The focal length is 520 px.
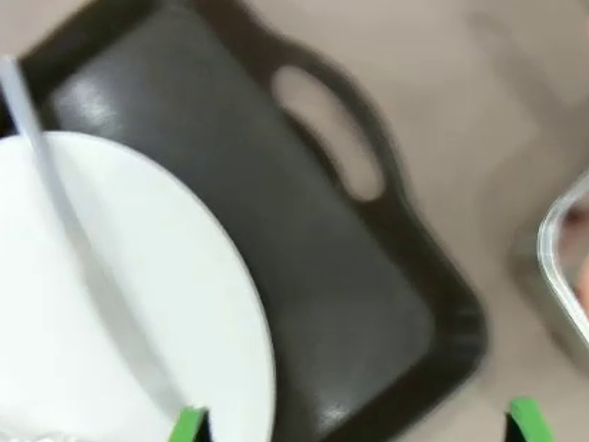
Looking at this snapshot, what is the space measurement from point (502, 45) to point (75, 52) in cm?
25.4

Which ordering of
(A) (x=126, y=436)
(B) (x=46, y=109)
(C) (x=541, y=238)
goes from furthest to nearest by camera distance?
(B) (x=46, y=109) → (A) (x=126, y=436) → (C) (x=541, y=238)

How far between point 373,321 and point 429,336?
0.103 ft

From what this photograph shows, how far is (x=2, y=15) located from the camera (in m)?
0.295

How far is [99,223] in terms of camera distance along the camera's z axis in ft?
0.829

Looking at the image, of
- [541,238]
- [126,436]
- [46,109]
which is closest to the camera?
[541,238]

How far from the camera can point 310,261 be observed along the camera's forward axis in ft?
0.884

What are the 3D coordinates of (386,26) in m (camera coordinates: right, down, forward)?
(0.052, -0.117, 0.292)

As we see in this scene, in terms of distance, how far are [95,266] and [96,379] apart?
0.058m

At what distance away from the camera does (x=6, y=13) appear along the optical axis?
0.969 feet

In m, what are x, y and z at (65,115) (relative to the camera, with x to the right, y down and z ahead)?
(-0.134, -0.063, 0.280)

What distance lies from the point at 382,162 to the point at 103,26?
0.177 metres

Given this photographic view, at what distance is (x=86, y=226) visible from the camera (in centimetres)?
25.2

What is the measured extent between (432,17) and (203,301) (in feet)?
0.692

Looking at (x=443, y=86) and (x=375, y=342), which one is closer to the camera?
(x=375, y=342)

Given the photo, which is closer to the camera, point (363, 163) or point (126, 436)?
point (126, 436)

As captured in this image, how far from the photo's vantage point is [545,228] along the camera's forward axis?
220 mm

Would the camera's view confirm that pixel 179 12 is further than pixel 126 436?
Yes

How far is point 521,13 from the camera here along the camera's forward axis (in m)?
0.295

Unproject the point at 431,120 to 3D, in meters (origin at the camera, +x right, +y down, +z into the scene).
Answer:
(0.076, -0.058, 0.284)

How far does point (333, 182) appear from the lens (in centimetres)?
27.4

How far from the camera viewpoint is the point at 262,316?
0.245 m

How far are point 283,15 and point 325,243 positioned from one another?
138mm
